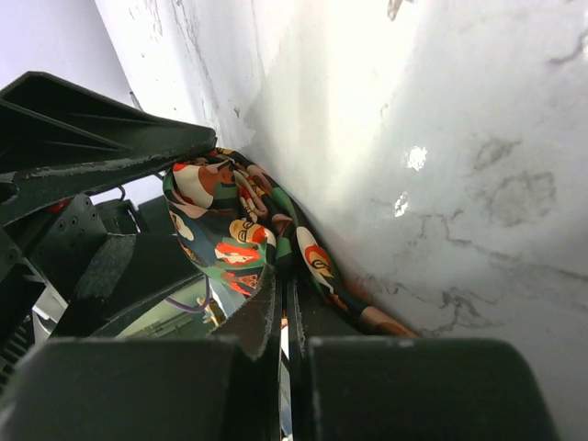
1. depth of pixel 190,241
5.9 in
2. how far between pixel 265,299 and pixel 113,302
4.9 in
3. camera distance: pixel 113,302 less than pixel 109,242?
yes
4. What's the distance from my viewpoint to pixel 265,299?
4.0 in
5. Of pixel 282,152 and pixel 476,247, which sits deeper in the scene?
pixel 282,152
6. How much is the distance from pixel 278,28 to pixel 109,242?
7.1 in
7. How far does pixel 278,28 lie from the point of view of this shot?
3.5 in
